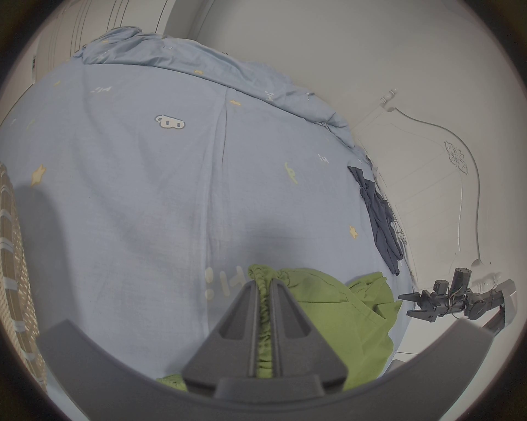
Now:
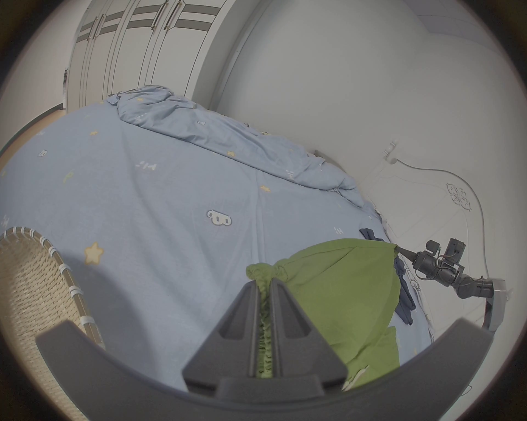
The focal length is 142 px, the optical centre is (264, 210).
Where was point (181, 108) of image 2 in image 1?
[148, 39]
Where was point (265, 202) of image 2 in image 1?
[232, 113]
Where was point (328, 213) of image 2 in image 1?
[313, 140]
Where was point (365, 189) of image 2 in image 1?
[357, 135]
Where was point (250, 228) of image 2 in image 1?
[207, 132]
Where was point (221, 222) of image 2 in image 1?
[172, 126]
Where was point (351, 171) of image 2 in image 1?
[344, 116]
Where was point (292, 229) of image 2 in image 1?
[264, 142]
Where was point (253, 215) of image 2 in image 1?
[214, 122]
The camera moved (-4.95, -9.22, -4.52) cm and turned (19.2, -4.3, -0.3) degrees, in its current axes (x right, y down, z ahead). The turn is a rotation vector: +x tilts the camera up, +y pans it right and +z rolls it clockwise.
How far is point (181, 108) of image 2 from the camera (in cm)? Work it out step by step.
Same point in image 1: (148, 39)
Lens distortion: too large to triangulate
Estimated depth: about 48.0 cm
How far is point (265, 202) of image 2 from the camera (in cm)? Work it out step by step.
Same point in image 1: (232, 113)
Lens distortion: too large to triangulate
Estimated depth: about 38.3 cm
